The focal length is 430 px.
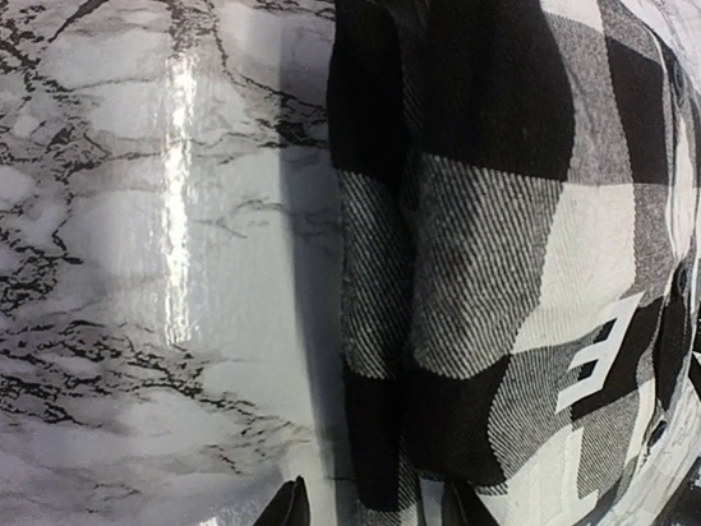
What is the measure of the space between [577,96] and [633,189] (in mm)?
32

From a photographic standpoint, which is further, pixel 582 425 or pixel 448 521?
pixel 582 425

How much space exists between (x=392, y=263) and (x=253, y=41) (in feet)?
0.191

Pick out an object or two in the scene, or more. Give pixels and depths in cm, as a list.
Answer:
- shirt (490, 217): 6.6 cm

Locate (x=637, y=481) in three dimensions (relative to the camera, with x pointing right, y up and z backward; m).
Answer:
(0.234, -0.179, -0.265)

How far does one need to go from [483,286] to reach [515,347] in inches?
0.68

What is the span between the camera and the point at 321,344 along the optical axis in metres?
0.103

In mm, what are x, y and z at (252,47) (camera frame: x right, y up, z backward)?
(-22, 48, -86)

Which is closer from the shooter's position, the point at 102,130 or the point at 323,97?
the point at 102,130

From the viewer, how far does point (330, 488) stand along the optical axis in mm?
108

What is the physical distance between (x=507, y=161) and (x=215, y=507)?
9.9 cm

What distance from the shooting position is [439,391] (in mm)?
76

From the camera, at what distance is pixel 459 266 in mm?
69

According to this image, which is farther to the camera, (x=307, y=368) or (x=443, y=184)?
(x=307, y=368)

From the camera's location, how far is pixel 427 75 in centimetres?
6.6

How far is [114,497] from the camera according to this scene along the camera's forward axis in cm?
7.7

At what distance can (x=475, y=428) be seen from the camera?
8.0 cm

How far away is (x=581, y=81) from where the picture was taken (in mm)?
75
